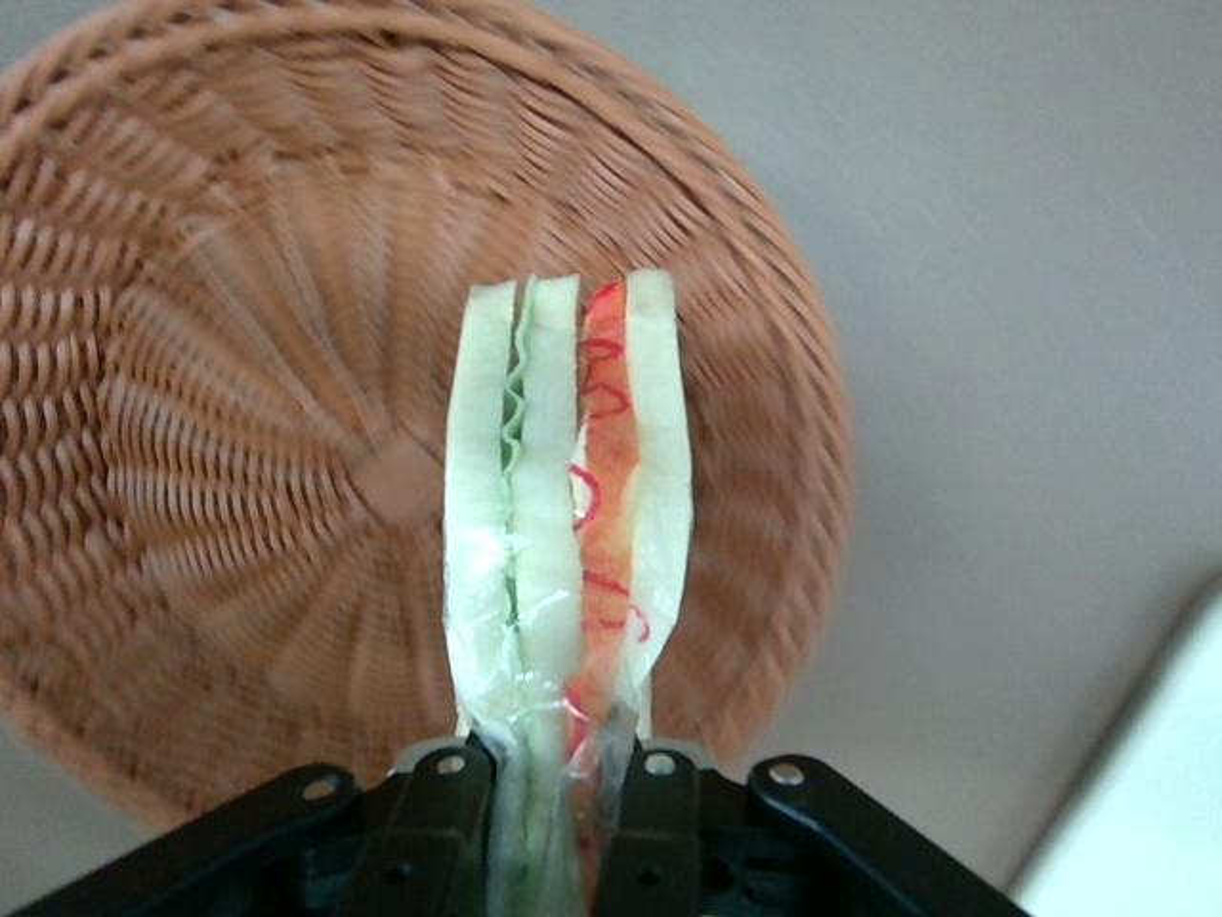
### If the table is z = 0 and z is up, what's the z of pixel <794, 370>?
Its height is 5.1 cm.

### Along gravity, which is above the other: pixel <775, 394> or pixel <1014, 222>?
Pixel <775, 394> is higher.

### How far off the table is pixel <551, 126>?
Its height is 3.2 cm.

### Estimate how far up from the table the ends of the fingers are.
The tips are 12.7 cm up.

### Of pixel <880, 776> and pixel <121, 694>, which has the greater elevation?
Pixel <121, 694> is higher.

